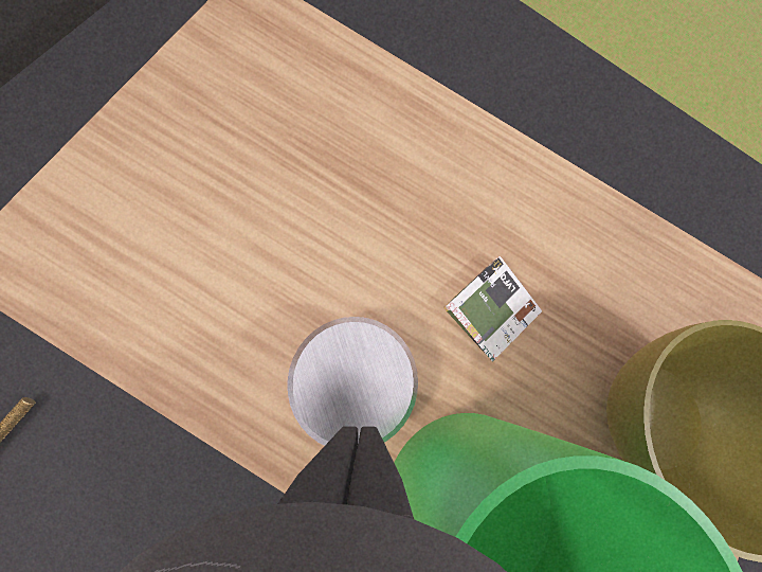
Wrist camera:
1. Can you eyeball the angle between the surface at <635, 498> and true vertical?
approximately 0°
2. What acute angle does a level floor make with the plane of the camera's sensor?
approximately 13°
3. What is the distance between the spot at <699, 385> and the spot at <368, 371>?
approximately 10 in
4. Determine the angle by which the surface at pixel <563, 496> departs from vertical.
approximately 1°
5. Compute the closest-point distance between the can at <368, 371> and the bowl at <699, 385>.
approximately 5 in
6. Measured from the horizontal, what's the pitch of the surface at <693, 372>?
approximately 56°
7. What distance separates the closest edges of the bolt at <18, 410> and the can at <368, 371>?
approximately 7 in
